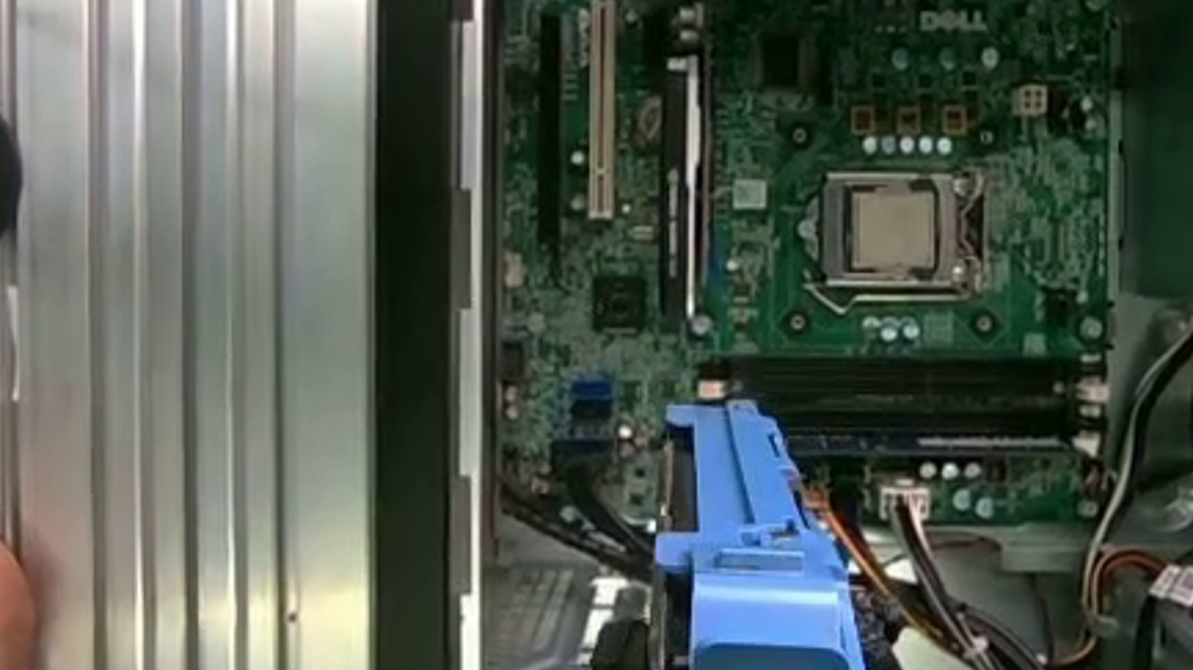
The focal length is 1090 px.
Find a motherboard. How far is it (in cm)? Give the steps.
Location: (808, 194)
Edges: (504, 214), (1107, 223)
Size in pixels = √((1107 - 504)² + (223 - 214)²) = 603 px
Real size ≈ 24.2 cm
Depth = focal length · real size / size in pixels = 1090 · 24.2 / 603 = 43.7 cm
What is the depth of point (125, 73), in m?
0.46
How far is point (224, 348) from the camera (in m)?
0.46
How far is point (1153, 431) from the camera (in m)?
0.45
